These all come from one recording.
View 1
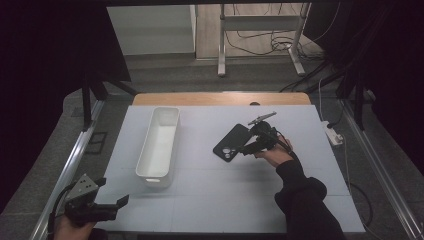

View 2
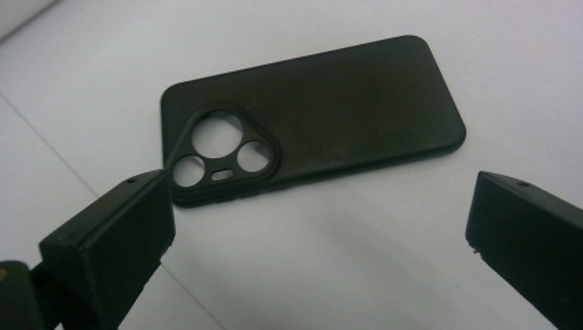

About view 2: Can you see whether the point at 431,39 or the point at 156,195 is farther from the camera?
the point at 431,39
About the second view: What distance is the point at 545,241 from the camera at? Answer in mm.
68 millimeters
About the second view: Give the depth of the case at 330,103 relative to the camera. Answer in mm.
169 millimeters
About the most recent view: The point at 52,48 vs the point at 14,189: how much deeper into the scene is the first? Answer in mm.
33 millimeters
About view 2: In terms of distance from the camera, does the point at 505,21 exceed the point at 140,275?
yes
